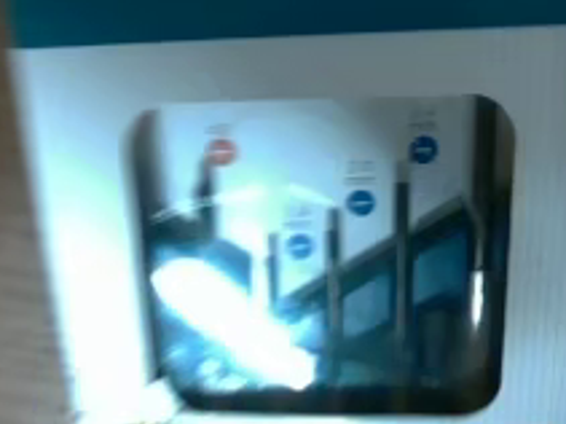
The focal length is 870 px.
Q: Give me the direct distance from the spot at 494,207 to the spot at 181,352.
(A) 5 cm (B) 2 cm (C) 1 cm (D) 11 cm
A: (A) 5 cm
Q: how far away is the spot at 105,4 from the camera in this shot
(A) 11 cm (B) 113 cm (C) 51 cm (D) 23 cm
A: (A) 11 cm
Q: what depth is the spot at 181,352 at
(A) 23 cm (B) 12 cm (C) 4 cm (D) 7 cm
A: (B) 12 cm
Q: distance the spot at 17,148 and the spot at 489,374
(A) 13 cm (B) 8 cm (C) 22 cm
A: (B) 8 cm
